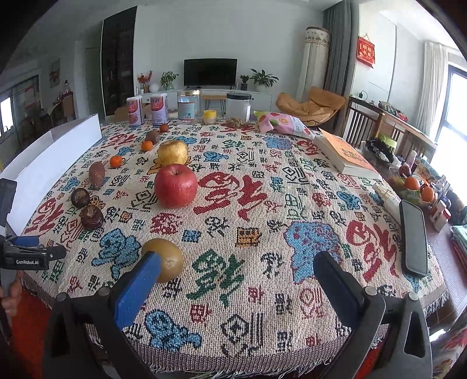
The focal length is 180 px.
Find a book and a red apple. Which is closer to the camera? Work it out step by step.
Book: at (344, 157), depth ≈ 38.7 cm
Red apple: at (175, 183), depth ≈ 23.0 cm
Comparison: 23.0 < 38.7
Answer: red apple
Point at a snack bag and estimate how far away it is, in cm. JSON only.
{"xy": [284, 124], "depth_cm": 52.6}
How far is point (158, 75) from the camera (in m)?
2.288
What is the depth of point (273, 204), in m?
0.283
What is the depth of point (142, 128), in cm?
54.8
